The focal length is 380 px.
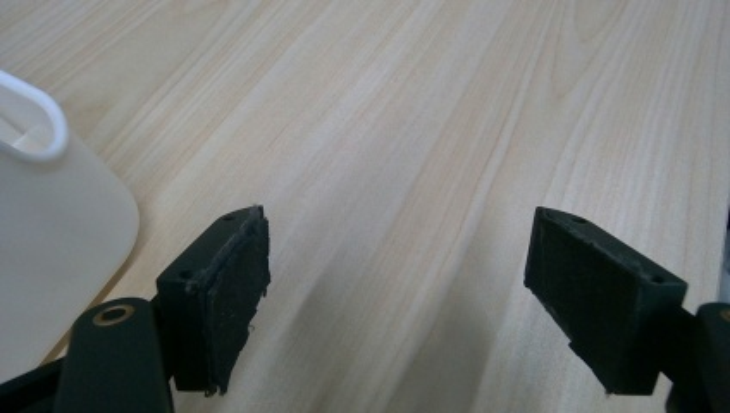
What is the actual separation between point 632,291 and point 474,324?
62 millimetres

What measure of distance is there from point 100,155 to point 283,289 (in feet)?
0.317

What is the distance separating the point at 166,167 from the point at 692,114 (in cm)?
21.7

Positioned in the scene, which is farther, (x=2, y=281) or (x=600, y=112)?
(x=600, y=112)

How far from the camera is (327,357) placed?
0.117 m

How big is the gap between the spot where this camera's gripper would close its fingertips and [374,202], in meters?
0.028

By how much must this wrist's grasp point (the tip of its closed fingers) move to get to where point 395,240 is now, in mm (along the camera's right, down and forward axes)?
(1, 4, 20)

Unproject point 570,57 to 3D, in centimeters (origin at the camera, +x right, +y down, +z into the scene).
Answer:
(9.4, -6.8, 16.9)

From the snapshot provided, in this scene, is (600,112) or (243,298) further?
(600,112)

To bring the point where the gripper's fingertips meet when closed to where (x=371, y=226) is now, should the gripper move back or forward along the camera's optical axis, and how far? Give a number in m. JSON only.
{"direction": "forward", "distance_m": 0.022}

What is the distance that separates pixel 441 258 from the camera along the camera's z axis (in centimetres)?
13.0

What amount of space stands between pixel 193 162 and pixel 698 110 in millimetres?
209

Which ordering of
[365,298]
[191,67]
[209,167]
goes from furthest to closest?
1. [191,67]
2. [209,167]
3. [365,298]

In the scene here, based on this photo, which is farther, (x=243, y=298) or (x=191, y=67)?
(x=191, y=67)

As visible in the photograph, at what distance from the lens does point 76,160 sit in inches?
3.69

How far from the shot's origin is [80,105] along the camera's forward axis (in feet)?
0.531

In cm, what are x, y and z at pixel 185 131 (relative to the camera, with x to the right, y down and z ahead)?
(-7.5, -3.1, 15.5)

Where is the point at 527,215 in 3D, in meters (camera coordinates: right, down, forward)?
(0.059, 0.003, 0.136)

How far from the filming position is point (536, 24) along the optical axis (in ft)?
0.588

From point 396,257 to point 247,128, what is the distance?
8.2 cm

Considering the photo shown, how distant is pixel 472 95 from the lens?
0.161m

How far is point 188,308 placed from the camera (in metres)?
0.063

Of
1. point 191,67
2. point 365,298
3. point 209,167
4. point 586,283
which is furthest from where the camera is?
point 191,67

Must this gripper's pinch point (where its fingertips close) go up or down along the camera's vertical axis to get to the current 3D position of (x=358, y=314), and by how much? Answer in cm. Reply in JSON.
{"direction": "down", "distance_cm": 2.8}

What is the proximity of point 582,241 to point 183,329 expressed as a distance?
78mm

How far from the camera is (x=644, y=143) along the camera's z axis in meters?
0.149

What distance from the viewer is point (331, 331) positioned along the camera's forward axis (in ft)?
0.394
